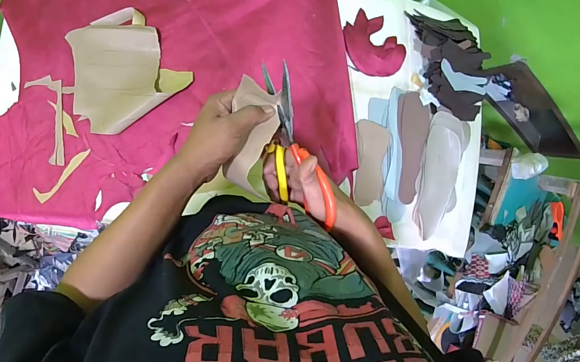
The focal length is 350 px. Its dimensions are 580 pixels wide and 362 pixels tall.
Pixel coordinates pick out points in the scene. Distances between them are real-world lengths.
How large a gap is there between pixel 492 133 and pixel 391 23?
1295 millimetres

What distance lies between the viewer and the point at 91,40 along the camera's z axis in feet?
1.947

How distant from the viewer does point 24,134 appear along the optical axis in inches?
22.75

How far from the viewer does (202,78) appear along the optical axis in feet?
2.174

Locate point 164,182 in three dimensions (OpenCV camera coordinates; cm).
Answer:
(-13.7, 0.2, 36.8)

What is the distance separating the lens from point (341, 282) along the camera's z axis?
29.3cm

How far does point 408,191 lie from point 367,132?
0.170m

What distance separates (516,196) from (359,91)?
730mm

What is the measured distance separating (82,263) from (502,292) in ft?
3.861

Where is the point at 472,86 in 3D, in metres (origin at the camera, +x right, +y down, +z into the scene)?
(0.457, -0.227, 0.751)

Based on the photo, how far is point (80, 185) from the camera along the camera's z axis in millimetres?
623

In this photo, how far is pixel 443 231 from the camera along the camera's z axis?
2.676 ft

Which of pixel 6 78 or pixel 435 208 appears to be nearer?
pixel 6 78

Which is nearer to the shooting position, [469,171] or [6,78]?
[6,78]

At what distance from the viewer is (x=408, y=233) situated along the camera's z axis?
798 mm

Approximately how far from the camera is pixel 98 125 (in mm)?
615

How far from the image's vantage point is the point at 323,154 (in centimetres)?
71.2

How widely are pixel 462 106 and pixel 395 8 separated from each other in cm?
27.8

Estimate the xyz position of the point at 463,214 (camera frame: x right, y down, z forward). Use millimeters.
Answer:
(451, 76, 821)

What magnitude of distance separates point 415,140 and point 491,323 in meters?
0.694
